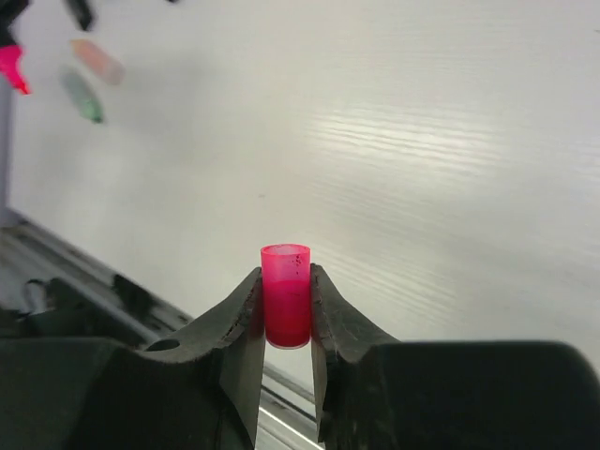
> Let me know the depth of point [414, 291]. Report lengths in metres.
0.236m
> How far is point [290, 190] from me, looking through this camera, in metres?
0.286m
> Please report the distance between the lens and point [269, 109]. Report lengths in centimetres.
29.3cm
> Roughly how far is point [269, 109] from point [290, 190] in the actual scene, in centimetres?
6.8cm
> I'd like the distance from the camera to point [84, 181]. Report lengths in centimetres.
45.1cm
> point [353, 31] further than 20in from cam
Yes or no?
No
